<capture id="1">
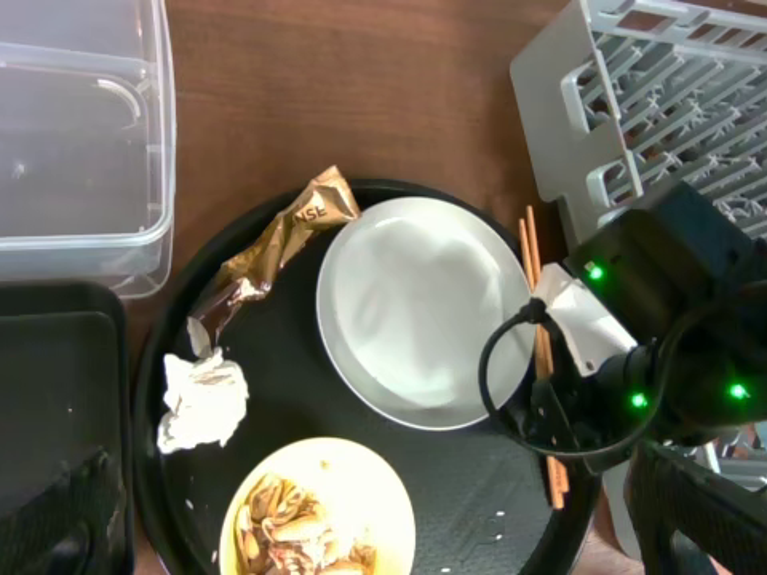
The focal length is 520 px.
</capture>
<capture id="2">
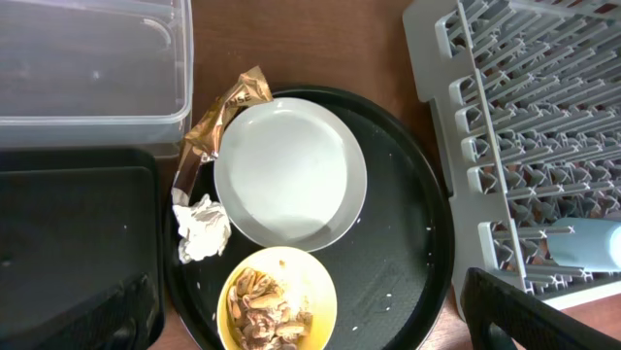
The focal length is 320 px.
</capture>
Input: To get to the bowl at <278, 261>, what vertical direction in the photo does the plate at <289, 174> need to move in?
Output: down
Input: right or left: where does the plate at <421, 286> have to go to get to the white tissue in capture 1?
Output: left
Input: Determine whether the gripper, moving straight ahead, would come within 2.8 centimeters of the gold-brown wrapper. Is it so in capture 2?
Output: No.
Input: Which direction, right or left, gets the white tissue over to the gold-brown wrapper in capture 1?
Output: right
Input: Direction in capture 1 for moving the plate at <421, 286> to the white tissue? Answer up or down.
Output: down
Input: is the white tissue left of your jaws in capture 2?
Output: Yes.
